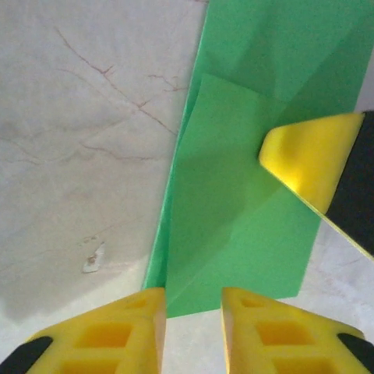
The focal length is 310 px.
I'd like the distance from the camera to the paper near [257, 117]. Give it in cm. 12.3 cm
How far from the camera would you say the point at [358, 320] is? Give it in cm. 21.9 cm
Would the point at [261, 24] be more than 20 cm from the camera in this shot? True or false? False
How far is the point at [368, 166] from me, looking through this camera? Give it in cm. 9.3 cm
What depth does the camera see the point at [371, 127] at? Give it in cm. 9.3 cm
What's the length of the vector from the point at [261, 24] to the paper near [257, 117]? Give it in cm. 3.4 cm
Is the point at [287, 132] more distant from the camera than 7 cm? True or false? True
